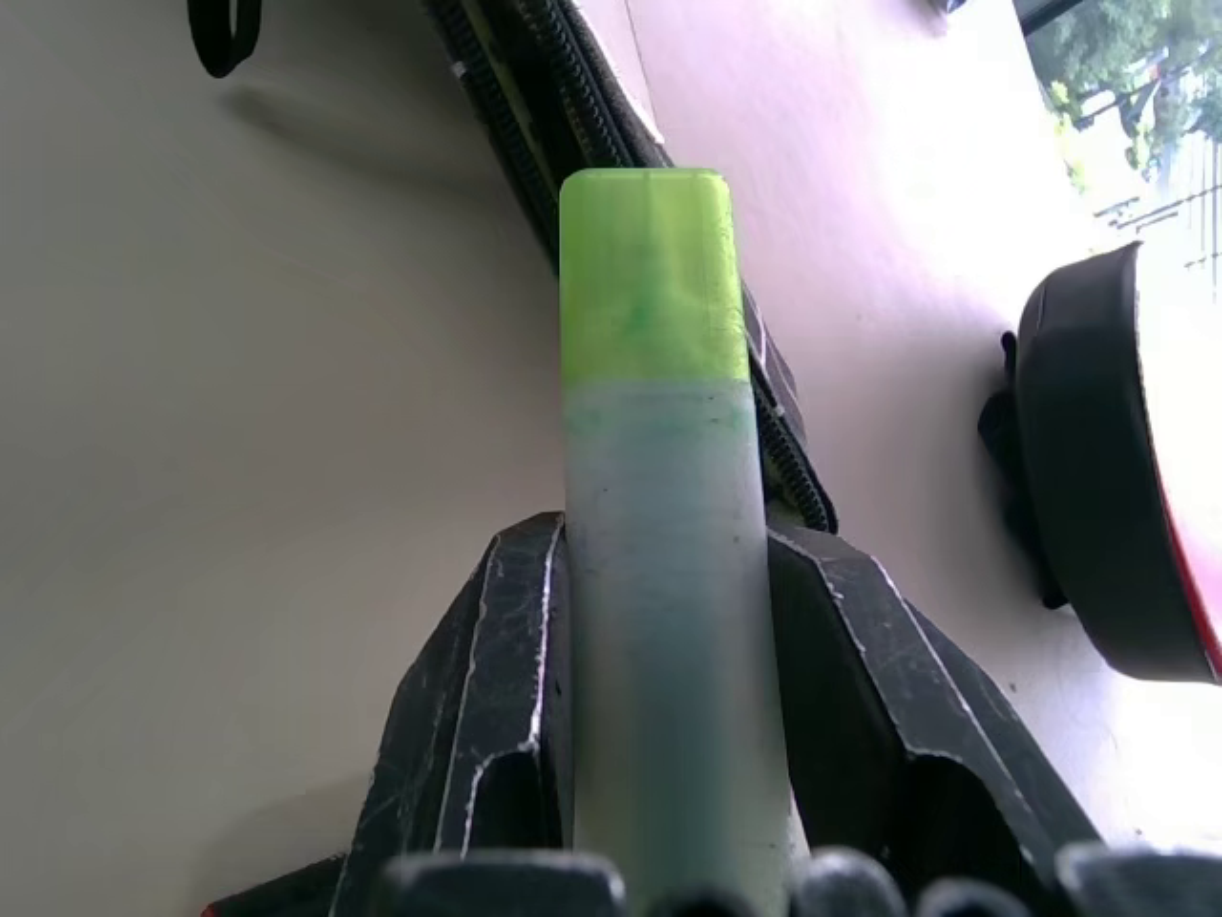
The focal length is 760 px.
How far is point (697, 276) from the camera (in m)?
0.093
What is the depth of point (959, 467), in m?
0.334
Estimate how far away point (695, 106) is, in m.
0.279
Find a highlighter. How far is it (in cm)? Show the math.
Position in the image: (659, 514)
Edges: (570, 546), (767, 540)
Span in the image = √((767 - 570)² + (546 - 540)²) = 197 px
Real span ≈ 2.3 cm
Depth = focal length · real span / span in the image = 760 · 2.3 / 197 = 8.9 cm
